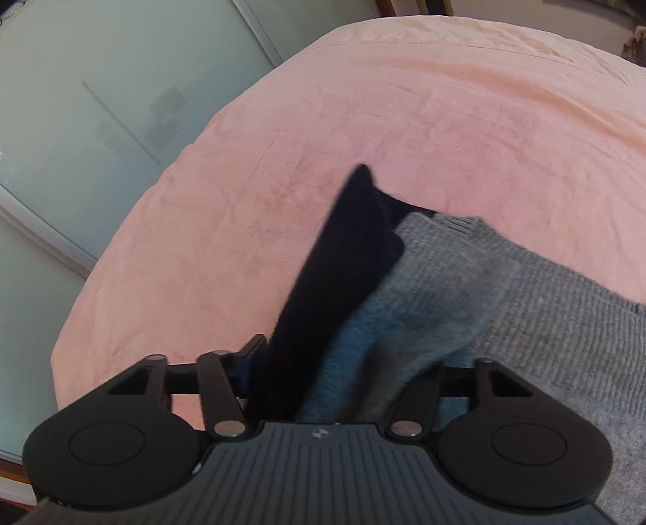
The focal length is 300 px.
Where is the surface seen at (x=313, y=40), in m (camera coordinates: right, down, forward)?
(-0.023, -0.818, 0.831)

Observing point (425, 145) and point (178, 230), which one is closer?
point (425, 145)

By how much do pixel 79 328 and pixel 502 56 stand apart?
72.9cm

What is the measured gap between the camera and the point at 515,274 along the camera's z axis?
147mm

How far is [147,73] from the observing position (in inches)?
20.11

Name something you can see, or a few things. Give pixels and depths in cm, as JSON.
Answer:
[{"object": "pink blanket", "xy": [363, 101], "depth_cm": 31.6}]

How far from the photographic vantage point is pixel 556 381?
0.10 meters

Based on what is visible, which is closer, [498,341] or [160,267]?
[498,341]

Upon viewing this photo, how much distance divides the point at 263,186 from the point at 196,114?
21.48 inches

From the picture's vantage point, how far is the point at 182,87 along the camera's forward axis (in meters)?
0.59

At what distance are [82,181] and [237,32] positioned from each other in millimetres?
570

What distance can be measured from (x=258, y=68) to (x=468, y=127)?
744 mm

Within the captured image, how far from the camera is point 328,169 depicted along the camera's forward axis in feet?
0.91

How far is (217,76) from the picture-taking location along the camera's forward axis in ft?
2.13

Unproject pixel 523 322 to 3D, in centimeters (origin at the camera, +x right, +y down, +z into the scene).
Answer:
(10.5, 2.6, 13.0)

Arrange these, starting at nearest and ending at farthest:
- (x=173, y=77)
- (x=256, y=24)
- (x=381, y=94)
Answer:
(x=381, y=94) → (x=173, y=77) → (x=256, y=24)

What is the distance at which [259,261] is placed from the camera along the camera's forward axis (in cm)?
25.3

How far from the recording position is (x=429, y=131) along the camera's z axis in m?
0.25
